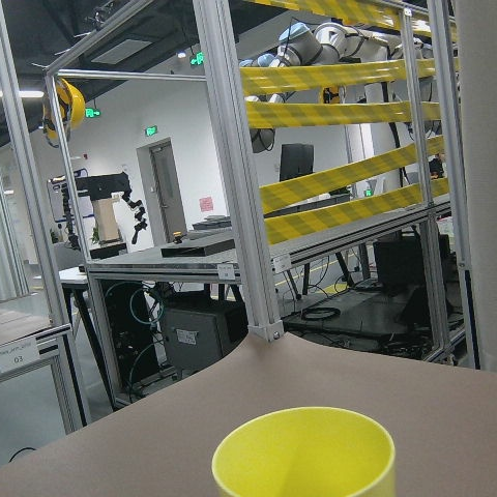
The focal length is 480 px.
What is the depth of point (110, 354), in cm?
231.3
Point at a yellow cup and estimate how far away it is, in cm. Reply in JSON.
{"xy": [300, 450], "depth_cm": 24.9}
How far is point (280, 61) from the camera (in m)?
1.90
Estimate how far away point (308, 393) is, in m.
0.47
